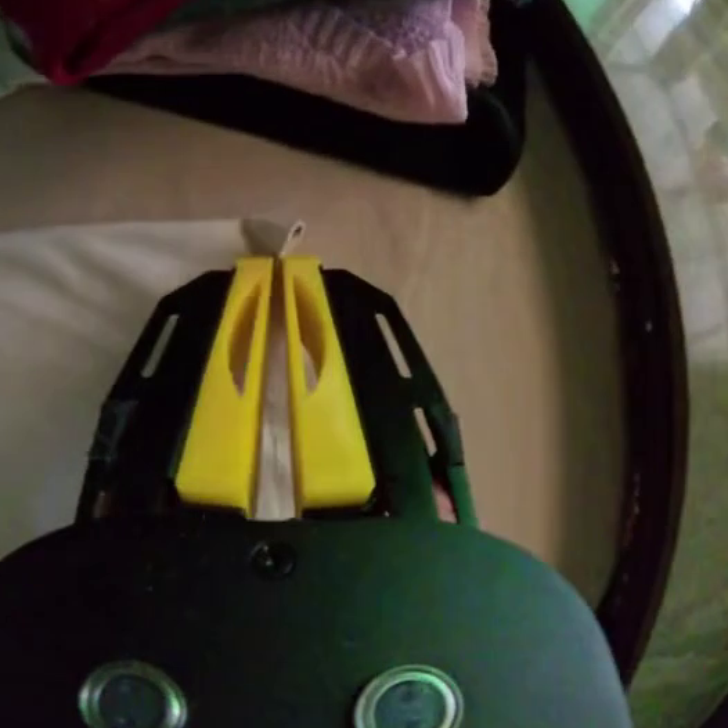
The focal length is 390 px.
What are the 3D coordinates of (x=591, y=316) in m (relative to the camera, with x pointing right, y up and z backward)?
(0.126, 0.019, -0.201)

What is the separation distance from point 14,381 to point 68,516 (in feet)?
0.26

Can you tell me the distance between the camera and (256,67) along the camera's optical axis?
142mm

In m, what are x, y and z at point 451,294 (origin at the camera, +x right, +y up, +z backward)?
(0.043, 0.032, -0.188)

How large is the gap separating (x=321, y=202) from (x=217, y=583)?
6.65 inches

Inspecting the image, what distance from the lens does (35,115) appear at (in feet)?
0.48

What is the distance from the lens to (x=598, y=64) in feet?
0.48

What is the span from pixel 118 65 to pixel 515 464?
295 mm

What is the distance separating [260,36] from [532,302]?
0.615ft

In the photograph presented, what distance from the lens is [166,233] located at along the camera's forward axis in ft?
0.53

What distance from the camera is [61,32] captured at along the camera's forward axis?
0.157 feet

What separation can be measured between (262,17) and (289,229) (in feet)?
0.35

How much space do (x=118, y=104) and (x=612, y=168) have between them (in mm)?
278

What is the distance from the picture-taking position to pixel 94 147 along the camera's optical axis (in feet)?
0.51

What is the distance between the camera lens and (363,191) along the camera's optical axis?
0.18 m

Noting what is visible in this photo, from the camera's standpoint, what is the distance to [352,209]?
7.09 inches

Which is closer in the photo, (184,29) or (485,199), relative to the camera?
(184,29)

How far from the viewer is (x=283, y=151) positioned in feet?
0.57

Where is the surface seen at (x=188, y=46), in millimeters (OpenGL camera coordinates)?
(-78, 150, -131)

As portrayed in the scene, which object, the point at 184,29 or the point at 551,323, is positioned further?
the point at 551,323
